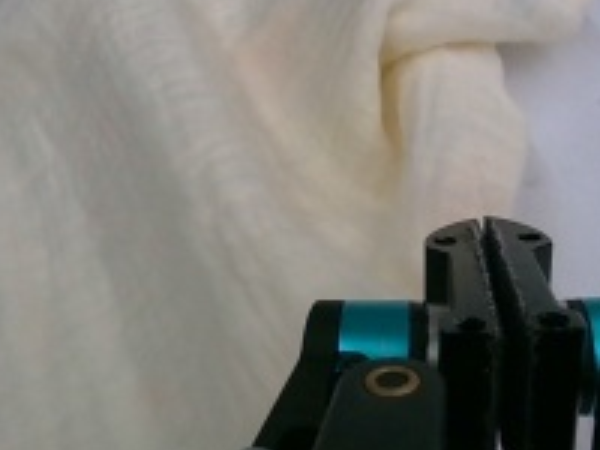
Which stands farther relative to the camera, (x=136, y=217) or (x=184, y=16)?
(x=184, y=16)

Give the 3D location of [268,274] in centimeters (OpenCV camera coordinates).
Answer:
(-0.7, 1.2, 16.5)

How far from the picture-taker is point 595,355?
0.243 ft

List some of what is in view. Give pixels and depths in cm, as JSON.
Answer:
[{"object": "cloth", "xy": [76, 175], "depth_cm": 20.1}]

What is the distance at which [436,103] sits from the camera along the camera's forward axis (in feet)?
0.571

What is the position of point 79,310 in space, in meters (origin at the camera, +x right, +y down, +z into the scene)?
(-0.054, 0.022, 0.176)

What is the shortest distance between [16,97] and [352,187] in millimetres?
115

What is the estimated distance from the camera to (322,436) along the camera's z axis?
0.203ft

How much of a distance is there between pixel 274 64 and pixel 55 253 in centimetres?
8.1

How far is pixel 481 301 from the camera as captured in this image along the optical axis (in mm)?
84

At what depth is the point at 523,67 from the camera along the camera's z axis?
0.194 meters

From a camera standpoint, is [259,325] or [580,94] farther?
[580,94]

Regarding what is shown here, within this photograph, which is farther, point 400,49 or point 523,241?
point 400,49

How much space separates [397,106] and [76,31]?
0.348 ft

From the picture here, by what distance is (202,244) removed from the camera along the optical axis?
6.85 inches

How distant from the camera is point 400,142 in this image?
175mm

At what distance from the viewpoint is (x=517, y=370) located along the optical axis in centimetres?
7.9

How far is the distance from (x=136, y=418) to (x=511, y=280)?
10.3 centimetres
